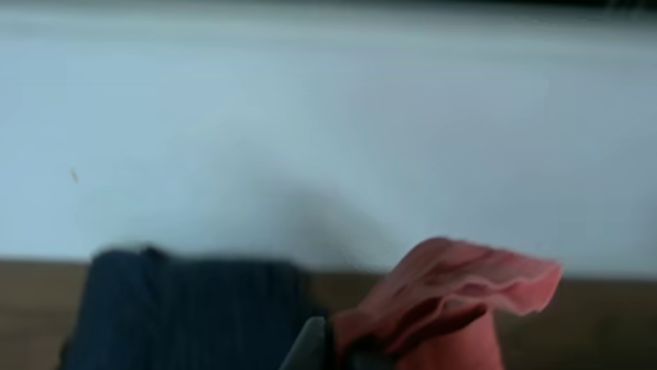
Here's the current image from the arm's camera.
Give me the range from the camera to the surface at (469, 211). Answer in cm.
roughly 59.5 cm
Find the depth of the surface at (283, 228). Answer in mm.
roughly 623 mm
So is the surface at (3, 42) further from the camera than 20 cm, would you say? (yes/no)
yes
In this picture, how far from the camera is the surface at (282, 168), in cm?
roughly 54.9 cm
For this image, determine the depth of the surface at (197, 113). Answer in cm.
roughly 49.7 cm
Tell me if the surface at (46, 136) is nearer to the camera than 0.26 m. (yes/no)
no
